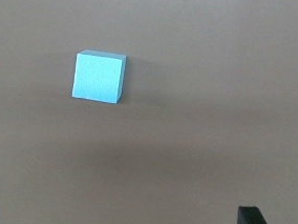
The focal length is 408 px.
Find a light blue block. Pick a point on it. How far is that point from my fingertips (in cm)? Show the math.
Where the fingertips would meet: pixel (119, 214), depth ≈ 16.4 cm
Light blue block: pixel (99, 76), depth ≈ 53.6 cm
Forward = object depth - fingertip depth = 53.6 - 16.4 = 37.2 cm
Right of the fingertips ≈ -5.0 cm
Down from the fingertips ≈ -4.1 cm
Total distance = √(forward² + right² + down²) = √(37.2² + (-5.0)² + (-4.1)²) = 37.8 cm
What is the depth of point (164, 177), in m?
0.612
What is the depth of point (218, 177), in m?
0.607
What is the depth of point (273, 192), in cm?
60.5
